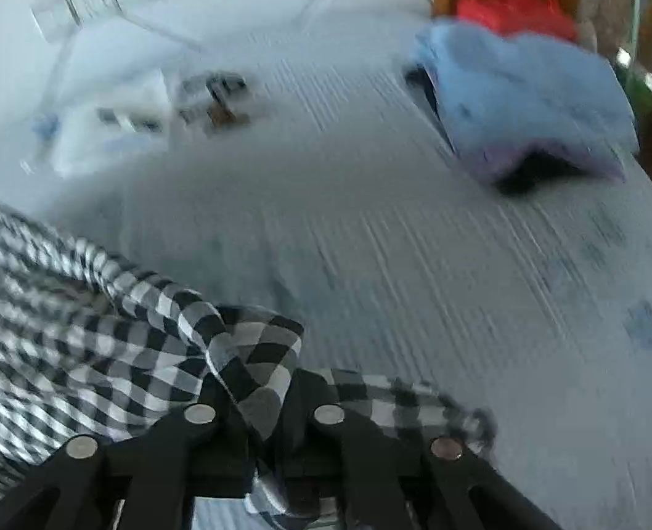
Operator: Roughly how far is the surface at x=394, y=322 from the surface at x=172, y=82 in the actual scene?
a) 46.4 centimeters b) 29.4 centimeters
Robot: a
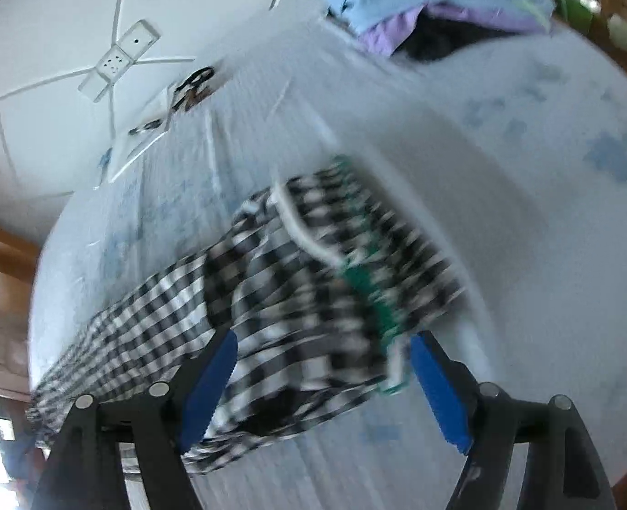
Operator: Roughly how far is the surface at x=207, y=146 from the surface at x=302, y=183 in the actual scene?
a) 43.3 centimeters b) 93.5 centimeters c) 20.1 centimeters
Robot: c
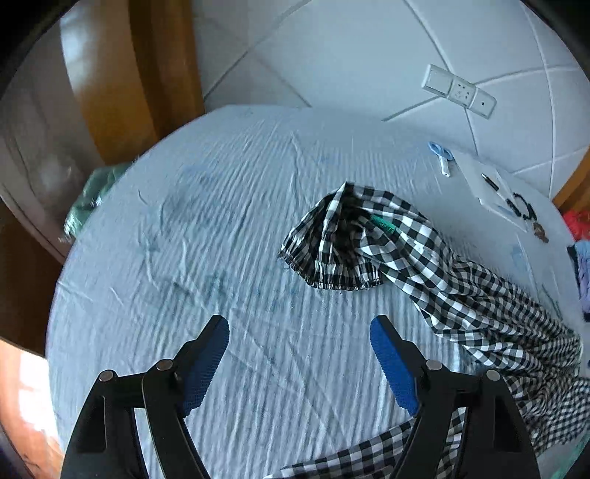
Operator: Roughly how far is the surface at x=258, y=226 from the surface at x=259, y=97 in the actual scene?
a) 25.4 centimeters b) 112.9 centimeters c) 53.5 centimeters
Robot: c
